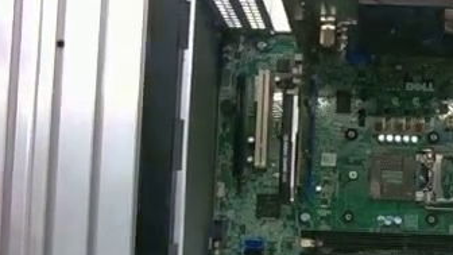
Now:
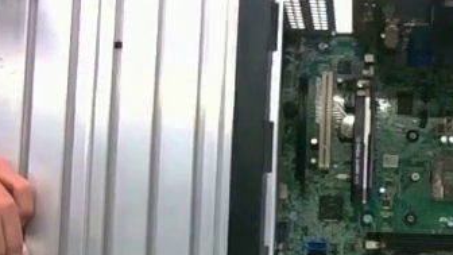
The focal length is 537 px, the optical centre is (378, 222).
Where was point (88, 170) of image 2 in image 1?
[29, 168]
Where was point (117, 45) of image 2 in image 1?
[60, 43]
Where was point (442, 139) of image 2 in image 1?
[380, 138]
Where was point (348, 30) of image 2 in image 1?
[286, 29]
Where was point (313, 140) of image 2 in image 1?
[250, 139]
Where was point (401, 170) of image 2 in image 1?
[338, 169]
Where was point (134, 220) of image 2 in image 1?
[74, 218]
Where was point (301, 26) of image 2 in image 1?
[237, 25]
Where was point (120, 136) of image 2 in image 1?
[62, 135]
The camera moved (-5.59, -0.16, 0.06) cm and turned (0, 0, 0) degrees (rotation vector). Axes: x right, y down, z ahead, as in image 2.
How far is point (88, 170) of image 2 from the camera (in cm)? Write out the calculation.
Same point in image 1: (29, 168)
Lens distortion: too large to triangulate
Estimated depth ≈ 48.9 cm
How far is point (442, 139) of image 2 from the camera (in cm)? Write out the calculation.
Same point in image 1: (380, 138)
Lens distortion: small
Without the rotation = (380, 138) rotated by (0, 0, 0) degrees = (380, 138)
Shift in x = 380 − 442 = -62 px
Pixels from centre = 380 − 378 = 2 px
Depth = (focal length × move right − pixels from centre × move ahead) ÷ shift = (537 × (-5.59) − 2 × 0.06) ÷ (-62) = (-3001.83 − 0.12) ÷ (-62) = -3001.95 ÷ (-62) = 48.4 cm
